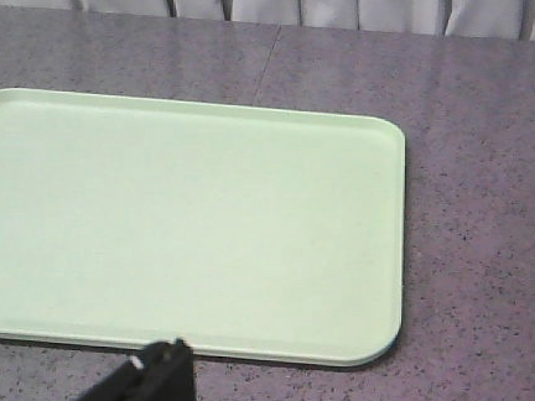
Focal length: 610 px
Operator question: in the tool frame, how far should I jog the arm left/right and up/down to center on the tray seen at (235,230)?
Left 9.1 cm and down 9.1 cm

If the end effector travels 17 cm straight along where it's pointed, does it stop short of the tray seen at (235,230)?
Yes

